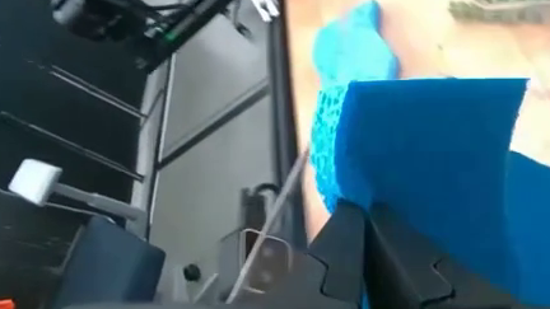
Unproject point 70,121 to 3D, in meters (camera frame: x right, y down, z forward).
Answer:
(-1.067, -0.174, 2.319)

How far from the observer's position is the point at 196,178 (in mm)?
2143

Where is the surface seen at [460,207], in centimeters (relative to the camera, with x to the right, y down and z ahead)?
(5.1, 1.5, 11.0)

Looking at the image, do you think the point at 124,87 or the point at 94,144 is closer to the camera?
the point at 94,144

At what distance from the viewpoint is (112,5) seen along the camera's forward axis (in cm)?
61.0

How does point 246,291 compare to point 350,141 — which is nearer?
point 350,141

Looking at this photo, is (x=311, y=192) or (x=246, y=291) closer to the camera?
(x=246, y=291)

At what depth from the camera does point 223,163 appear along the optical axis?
203.1 centimetres

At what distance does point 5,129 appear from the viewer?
2.04m

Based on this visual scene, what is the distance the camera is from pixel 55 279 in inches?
54.75

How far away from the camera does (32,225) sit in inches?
53.42

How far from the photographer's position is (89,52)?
2620mm

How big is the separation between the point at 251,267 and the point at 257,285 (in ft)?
0.04

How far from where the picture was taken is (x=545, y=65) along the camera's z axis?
0.24 meters

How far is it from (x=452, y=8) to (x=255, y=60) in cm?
202.3

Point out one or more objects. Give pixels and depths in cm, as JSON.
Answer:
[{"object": "blue sponge", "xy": [429, 169], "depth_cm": 10.6}]

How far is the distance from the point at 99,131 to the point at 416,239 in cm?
256.0
